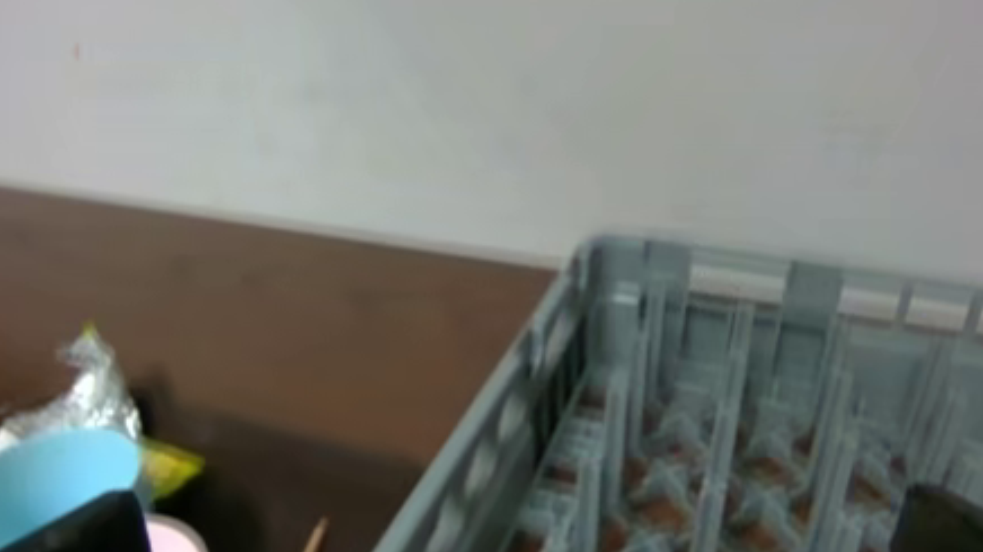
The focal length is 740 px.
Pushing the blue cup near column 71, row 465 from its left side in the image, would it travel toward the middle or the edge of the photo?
the middle
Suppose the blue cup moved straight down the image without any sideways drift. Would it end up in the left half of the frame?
yes
